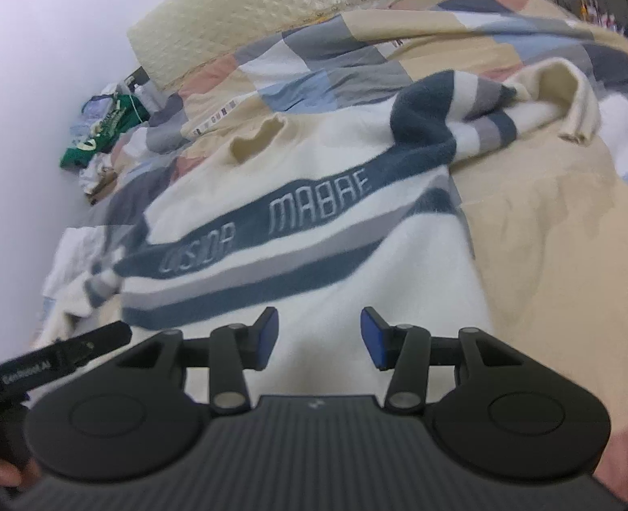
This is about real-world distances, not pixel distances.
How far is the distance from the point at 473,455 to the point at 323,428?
28mm

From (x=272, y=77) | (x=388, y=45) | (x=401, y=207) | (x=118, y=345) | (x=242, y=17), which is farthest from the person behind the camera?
(x=242, y=17)

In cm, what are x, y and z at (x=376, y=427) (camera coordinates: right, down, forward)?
(1.2, 3.3, 4.9)

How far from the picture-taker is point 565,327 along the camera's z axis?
0.168m

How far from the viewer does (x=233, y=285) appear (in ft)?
1.063

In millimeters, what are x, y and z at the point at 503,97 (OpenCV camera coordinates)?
(256, -210, 303)

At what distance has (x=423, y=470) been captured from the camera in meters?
0.038

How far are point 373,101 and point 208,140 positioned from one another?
404mm

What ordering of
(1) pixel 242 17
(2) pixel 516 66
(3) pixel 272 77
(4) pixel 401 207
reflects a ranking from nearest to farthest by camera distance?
(4) pixel 401 207 < (2) pixel 516 66 < (3) pixel 272 77 < (1) pixel 242 17

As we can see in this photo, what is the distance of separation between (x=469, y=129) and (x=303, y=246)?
0.247 m

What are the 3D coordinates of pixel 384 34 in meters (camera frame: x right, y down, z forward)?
(0.161, -0.501, 0.536)

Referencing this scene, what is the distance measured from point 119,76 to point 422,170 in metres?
1.525

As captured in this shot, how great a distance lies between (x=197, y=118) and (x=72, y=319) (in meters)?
0.592

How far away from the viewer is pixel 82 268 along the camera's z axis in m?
0.544

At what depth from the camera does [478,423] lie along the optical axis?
1.79 inches

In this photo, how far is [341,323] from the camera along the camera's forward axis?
8.12 inches

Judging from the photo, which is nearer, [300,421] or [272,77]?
[300,421]

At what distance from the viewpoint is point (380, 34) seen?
0.537 m

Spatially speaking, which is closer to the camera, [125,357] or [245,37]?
[125,357]

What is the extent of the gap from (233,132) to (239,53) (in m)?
0.284

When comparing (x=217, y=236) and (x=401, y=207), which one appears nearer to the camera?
(x=401, y=207)

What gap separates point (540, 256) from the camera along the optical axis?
0.209 m

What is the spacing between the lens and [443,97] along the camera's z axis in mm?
318
